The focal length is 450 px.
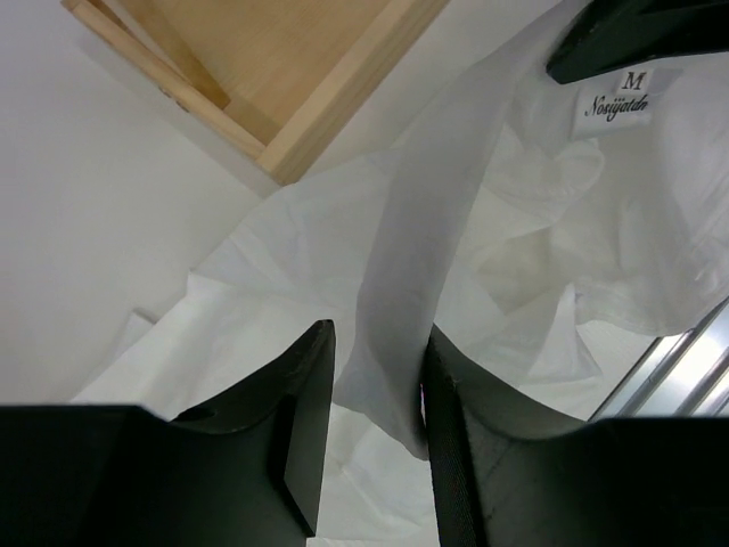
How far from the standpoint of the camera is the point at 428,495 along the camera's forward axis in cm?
34.1

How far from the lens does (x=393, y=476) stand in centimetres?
34.5

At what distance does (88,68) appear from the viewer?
1.353 ft

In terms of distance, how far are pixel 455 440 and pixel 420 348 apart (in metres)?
0.05

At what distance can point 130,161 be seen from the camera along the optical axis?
39.7 cm

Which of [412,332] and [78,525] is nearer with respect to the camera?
[78,525]

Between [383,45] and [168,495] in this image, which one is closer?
[168,495]

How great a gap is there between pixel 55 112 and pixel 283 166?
0.25 meters

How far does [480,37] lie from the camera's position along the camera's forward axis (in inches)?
14.88

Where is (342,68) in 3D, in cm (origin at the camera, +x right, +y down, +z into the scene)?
(-2.1, -15.4, 33.3)

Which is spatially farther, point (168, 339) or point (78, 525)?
point (168, 339)

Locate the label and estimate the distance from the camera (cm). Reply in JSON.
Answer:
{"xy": [619, 100], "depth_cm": 15.5}

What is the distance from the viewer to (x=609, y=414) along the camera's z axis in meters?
0.33

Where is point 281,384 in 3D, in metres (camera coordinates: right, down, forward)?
(-0.018, 0.023, 0.092)

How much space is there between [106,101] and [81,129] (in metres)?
0.03

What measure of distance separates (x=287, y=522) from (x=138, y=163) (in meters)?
0.40

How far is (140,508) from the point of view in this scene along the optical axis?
0.04 meters

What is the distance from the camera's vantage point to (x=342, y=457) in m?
0.35
